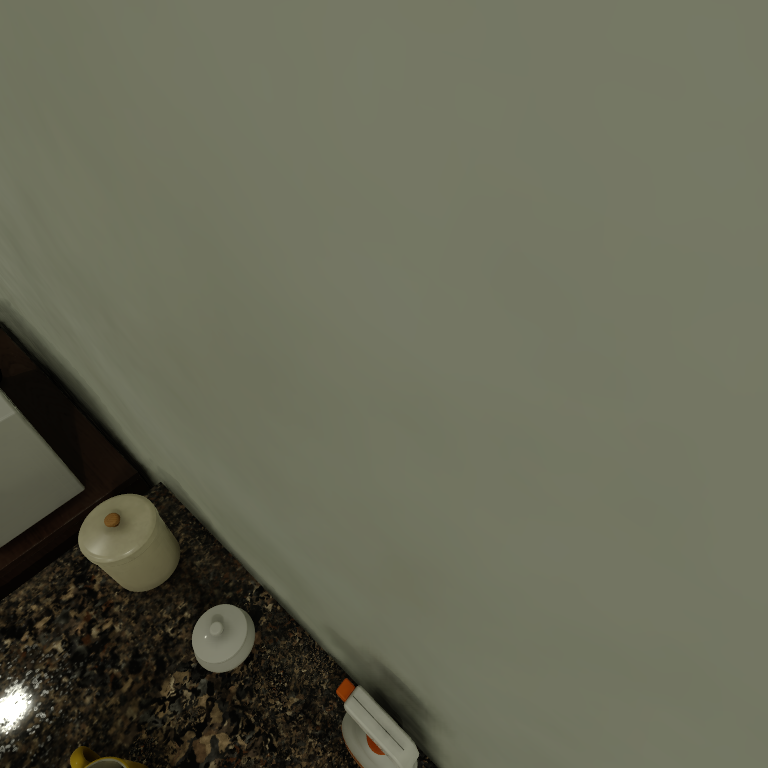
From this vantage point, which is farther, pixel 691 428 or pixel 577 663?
pixel 577 663

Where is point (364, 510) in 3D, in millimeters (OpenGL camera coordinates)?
(-11, -73, -269)

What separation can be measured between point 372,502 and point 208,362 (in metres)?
0.142

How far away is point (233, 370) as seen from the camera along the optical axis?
281 millimetres

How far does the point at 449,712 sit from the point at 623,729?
0.254 m

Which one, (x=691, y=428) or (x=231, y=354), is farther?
(x=231, y=354)

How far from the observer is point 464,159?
0.103 metres

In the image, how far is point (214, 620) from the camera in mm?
687

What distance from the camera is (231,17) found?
124mm

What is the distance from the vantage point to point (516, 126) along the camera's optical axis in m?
0.092

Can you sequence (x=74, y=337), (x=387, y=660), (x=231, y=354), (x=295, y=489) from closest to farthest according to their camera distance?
(x=231, y=354), (x=295, y=489), (x=387, y=660), (x=74, y=337)

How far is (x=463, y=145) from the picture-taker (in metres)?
0.102

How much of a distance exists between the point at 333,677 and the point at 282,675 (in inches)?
3.04

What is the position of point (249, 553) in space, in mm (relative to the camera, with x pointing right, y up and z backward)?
(-196, -247, -684)

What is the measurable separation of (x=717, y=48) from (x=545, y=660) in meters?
0.240

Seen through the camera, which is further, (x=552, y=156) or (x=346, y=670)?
(x=346, y=670)

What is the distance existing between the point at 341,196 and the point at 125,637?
847 mm

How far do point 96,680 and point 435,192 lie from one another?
2.878 feet

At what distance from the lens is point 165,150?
186mm

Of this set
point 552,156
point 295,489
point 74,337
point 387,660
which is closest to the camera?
point 552,156

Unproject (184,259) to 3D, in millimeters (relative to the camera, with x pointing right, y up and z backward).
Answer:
(-100, 62, -235)

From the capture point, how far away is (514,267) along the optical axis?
4.36 inches

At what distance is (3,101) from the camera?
278mm
